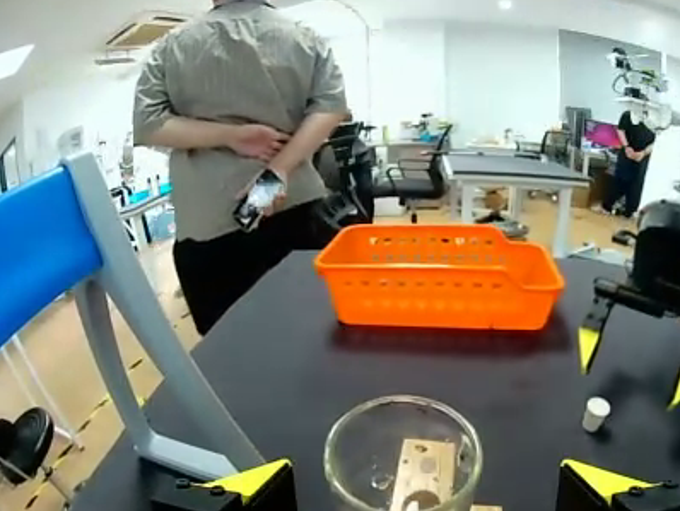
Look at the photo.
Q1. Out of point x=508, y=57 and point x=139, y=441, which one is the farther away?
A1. Point x=508, y=57

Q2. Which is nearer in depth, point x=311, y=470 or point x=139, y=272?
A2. Point x=139, y=272

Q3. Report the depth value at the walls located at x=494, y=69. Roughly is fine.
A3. 4229mm

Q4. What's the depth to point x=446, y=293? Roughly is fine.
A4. 389mm

